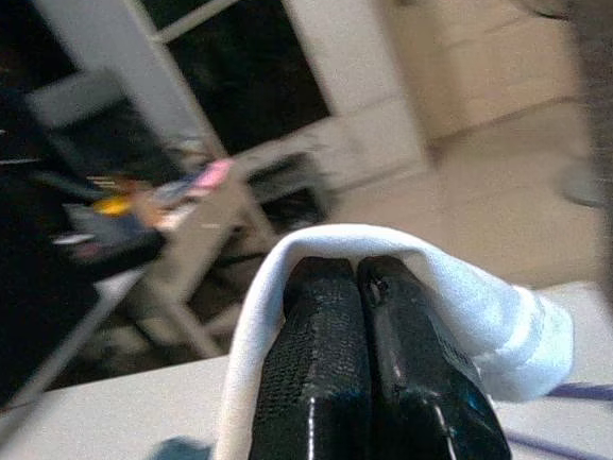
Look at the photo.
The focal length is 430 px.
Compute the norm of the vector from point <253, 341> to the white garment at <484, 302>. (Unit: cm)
5.3 centimetres
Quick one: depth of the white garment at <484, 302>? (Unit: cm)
9.4 centimetres
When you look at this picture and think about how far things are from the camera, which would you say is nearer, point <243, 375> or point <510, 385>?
Point <243, 375>
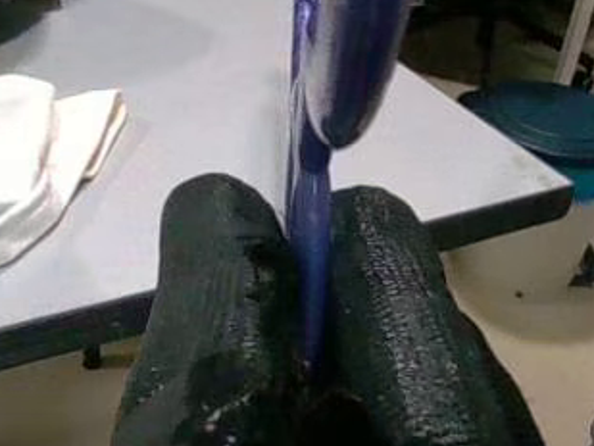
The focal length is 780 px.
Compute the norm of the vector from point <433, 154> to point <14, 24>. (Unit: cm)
23.2 centimetres
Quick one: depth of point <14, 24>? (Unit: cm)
39.4 centimetres
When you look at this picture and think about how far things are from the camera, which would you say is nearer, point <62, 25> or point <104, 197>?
Point <104, 197>
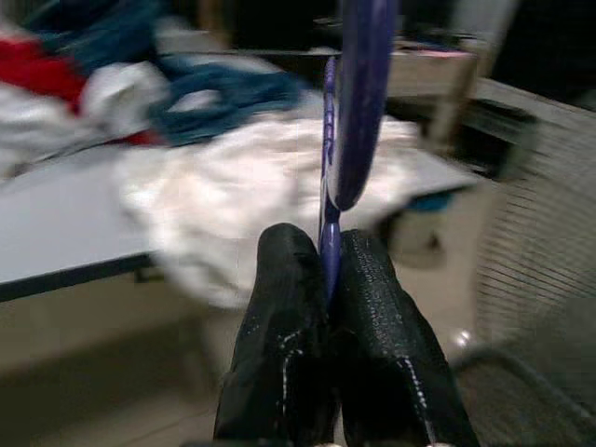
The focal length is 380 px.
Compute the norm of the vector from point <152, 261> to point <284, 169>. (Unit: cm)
16.9 centimetres
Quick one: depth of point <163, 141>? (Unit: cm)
40.9 centimetres
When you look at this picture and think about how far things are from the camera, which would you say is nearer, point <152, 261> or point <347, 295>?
Point <347, 295>
